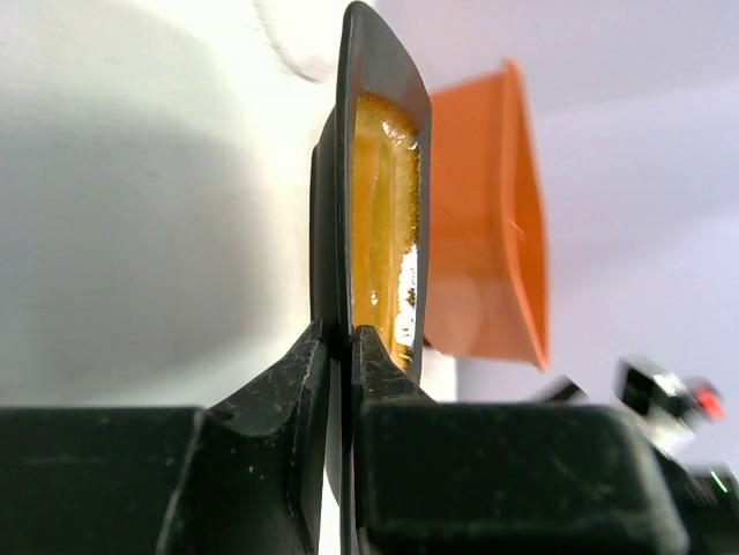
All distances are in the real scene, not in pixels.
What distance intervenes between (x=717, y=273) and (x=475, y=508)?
0.905 metres

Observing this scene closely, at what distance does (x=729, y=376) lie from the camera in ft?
2.321

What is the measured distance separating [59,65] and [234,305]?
0.172 m

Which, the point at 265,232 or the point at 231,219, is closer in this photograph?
the point at 231,219

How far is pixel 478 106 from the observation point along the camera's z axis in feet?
1.479

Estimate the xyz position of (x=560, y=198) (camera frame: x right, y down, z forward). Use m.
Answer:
(0.375, -0.157, 0.847)

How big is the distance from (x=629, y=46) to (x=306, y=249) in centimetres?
63.2

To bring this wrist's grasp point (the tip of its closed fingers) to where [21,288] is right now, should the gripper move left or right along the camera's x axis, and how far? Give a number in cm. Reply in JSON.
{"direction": "left", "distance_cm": 14.8}

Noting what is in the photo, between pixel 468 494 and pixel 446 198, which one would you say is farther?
pixel 446 198

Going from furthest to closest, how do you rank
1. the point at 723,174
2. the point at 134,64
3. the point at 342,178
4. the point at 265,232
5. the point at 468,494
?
the point at 723,174, the point at 265,232, the point at 134,64, the point at 342,178, the point at 468,494

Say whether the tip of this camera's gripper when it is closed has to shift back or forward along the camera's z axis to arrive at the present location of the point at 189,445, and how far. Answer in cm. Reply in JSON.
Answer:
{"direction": "back", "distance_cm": 11.3}

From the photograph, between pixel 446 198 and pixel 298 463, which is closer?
pixel 298 463

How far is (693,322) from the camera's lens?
28.99 inches

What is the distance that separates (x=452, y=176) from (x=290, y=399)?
0.380 meters

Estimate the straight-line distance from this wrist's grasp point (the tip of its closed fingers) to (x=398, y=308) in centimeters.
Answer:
6.3

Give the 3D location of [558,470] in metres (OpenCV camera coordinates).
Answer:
(0.014, 0.013, 0.031)

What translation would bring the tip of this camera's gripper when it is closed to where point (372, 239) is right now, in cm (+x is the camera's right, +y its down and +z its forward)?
(1.0, -3.4, 3.7)

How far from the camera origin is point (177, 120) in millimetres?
285

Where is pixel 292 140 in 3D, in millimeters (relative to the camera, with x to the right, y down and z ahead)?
(-60, -125, 401)

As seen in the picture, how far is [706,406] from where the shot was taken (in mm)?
372

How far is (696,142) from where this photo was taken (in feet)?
2.497

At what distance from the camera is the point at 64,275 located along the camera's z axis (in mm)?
219

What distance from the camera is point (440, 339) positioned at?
2.064ft

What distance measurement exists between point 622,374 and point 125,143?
43.1cm

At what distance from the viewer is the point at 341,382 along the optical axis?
0.454 ft

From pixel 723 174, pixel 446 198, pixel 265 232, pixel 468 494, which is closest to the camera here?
pixel 468 494

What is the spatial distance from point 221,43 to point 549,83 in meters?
0.660
